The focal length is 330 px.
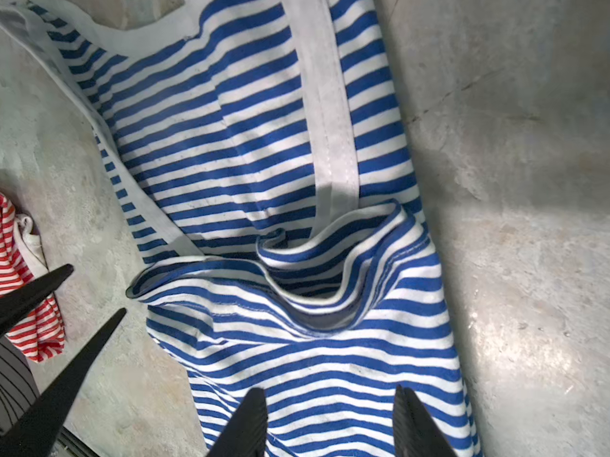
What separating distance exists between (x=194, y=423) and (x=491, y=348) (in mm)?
275

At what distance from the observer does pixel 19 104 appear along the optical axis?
0.990 ft

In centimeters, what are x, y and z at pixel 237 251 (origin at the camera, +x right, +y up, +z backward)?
(-3.9, -1.3, -20.1)

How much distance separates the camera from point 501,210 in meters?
0.116

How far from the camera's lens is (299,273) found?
14.8 centimetres

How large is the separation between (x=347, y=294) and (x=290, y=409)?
0.324 feet

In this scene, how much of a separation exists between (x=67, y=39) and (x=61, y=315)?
0.313m

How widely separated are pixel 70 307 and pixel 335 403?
0.349m

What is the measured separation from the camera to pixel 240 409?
8.5cm

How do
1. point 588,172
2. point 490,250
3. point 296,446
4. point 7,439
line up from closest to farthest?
point 588,172, point 490,250, point 7,439, point 296,446

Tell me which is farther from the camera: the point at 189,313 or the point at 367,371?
the point at 189,313

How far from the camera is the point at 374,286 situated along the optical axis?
0.128 meters

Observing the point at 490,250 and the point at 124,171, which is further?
the point at 124,171

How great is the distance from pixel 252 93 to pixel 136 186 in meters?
0.125

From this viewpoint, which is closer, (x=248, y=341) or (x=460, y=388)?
(x=460, y=388)

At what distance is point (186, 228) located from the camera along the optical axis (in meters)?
0.222

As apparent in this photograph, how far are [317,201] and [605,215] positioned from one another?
10.6 centimetres

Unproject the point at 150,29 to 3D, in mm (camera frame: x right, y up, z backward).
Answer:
(-85, 104, -185)

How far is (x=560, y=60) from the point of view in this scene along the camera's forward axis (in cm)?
9.4

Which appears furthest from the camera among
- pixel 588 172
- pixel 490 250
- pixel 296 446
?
pixel 296 446

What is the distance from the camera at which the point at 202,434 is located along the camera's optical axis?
12.13 inches

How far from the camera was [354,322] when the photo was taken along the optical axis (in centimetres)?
13.4

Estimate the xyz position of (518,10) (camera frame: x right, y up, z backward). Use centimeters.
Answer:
(6.6, 6.4, -9.6)
